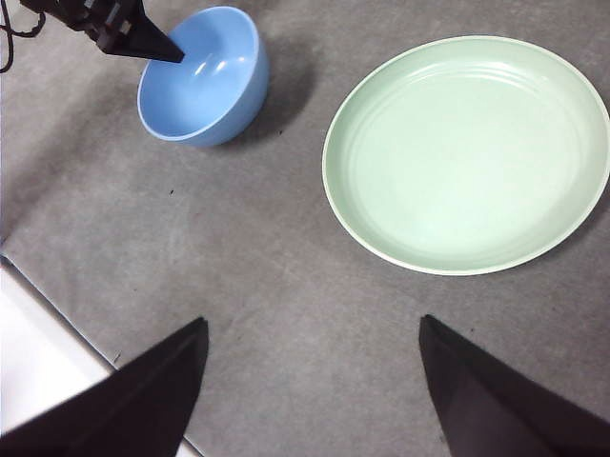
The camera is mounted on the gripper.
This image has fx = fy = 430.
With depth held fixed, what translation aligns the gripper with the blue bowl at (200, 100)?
Left: 11.6 centimetres, then up: 3.3 centimetres.
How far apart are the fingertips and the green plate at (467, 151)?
26.1 centimetres.
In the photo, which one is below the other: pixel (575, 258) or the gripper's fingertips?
The gripper's fingertips.
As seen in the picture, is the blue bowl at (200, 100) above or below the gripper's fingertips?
Above.
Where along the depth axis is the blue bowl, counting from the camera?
44.5 centimetres.
